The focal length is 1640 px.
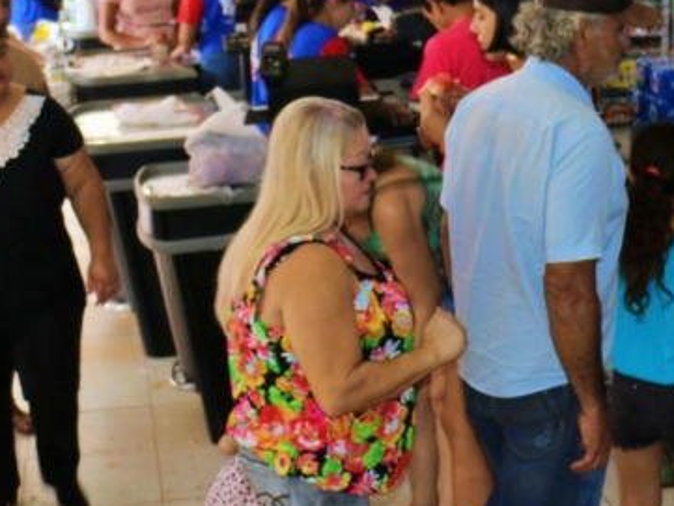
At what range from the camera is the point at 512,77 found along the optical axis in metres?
3.19

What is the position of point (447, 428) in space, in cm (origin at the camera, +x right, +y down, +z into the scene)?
(28, 45, 420)

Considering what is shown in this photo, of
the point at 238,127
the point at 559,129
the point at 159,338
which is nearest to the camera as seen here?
the point at 559,129

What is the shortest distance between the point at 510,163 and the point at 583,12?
0.32 m

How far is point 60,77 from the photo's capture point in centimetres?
763

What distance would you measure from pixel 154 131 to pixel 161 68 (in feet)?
5.50

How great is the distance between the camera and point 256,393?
3.09 m

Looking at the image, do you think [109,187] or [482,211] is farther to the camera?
[109,187]

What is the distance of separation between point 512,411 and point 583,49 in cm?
71

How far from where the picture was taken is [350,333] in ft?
9.62

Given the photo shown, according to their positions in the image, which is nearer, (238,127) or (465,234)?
(465,234)

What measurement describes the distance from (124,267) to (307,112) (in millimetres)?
3483

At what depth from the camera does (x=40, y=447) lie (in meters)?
4.93

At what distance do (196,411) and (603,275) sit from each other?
283 centimetres

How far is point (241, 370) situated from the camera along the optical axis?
3.12 meters

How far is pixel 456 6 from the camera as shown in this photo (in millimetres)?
5459

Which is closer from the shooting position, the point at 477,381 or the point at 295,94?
the point at 477,381

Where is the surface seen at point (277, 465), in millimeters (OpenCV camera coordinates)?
(-113, 403, 3088)

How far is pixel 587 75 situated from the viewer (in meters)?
3.21

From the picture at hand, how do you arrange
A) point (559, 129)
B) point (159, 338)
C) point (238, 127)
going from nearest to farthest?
1. point (559, 129)
2. point (238, 127)
3. point (159, 338)

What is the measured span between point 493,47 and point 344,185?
1.67m

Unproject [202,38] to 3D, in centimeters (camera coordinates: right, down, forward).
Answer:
(-68, -108, 825)

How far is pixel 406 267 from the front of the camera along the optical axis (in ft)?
10.8
